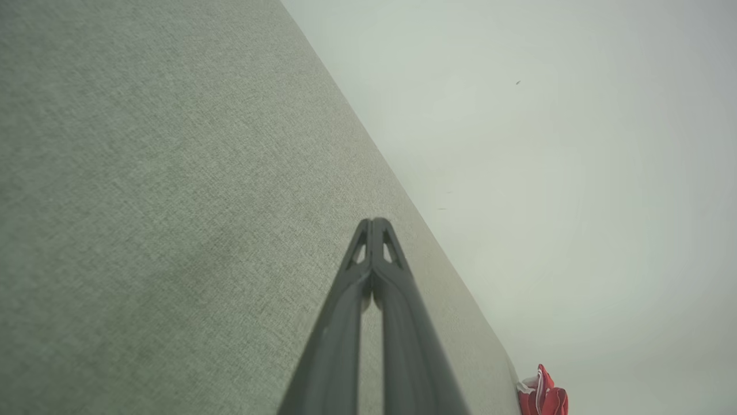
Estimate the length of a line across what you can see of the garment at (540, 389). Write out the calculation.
Real size ≈ 8.3 cm
Edge pixels: (518, 389), (564, 389)
Size in pixels = 564 − 518 = 46 px
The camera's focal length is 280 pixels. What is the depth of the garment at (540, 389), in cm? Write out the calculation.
Depth = focal length × real size / size in pixels = 280 × 8.3 / 46 = 50.5 cm
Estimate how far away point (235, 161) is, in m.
0.186
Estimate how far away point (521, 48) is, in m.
0.486
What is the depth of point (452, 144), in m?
0.590
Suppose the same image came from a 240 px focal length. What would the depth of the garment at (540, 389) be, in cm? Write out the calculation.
Depth = focal length × real size / size in pixels = 240 × 8.3 / 46 = 43.3 cm
